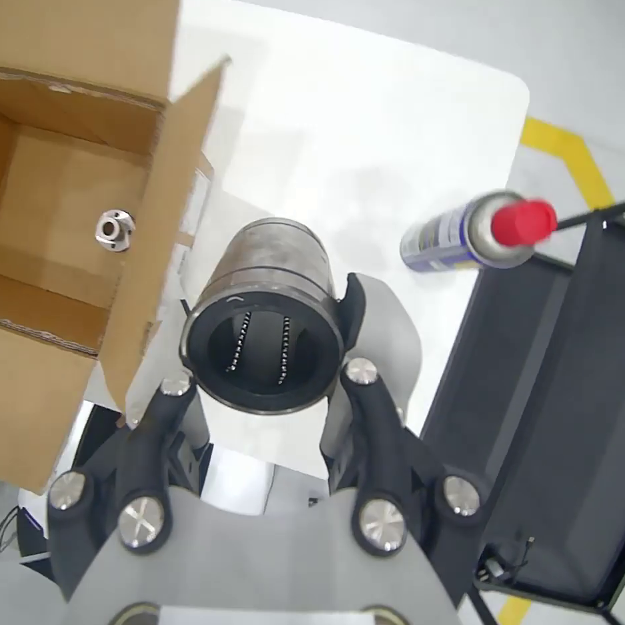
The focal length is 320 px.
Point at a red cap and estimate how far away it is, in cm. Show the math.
Location: (524, 223)
Edges: (522, 201), (525, 245)
Apparent size = sqrt((525 - 522)^2 + (245 - 201)^2) = 44 px
Actual size: about 3.3 cm
Depth = focal length * actual size / apparent size = 320 * 3.3 / 44 = 24.0 cm
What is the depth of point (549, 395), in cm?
60.4
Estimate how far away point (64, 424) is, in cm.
27.8
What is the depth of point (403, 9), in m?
1.022
